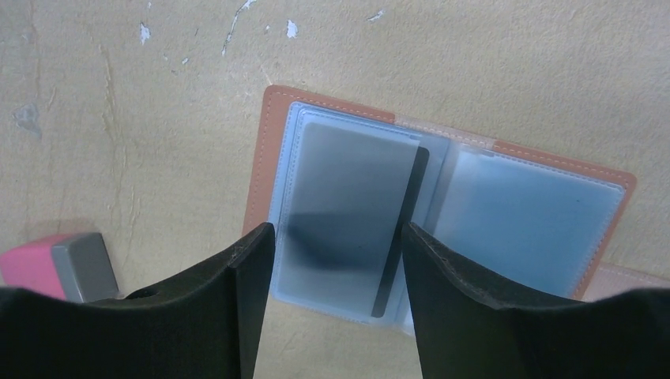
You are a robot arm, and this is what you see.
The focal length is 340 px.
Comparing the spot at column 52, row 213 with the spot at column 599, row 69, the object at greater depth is the spot at column 52, row 213.
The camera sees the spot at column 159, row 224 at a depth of 185 mm.
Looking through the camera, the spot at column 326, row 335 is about 187 mm away.
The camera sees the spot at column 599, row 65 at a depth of 134 mm.
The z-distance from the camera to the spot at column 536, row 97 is 140 mm.
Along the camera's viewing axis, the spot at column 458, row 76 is 143 mm out.
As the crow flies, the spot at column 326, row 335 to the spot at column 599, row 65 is 177 mm.
